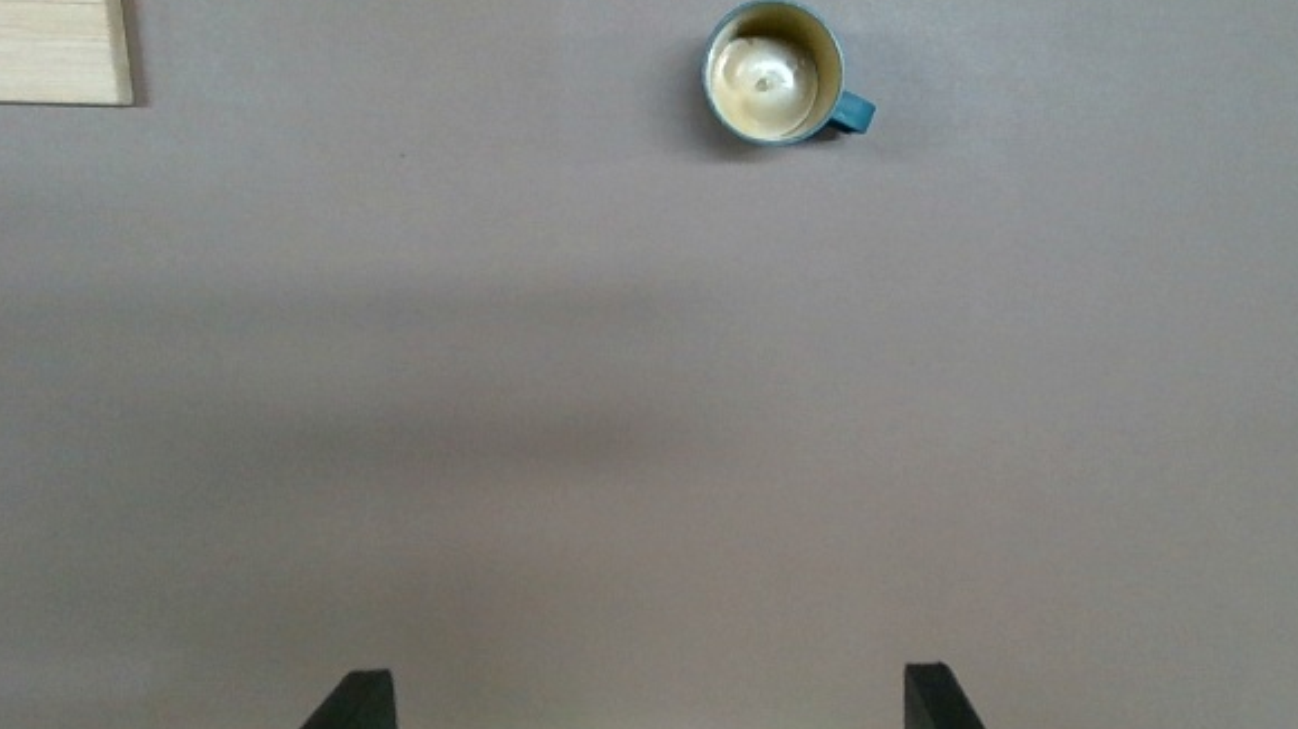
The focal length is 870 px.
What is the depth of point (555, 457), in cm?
64.7
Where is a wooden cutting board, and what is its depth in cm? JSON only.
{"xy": [59, 25], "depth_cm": 57.1}
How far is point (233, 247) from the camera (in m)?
0.613
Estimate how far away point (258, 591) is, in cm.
67.5
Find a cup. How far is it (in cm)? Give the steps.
Location: (774, 70)
Endpoints: (718, 116), (838, 47)
Apparent size = √((838 − 718)² + (116 − 47)²) = 138 px
Physical size ≈ 9.0 cm
Depth = focal length × physical size / apparent size = 870 × 9.0 / 138 = 56.7 cm
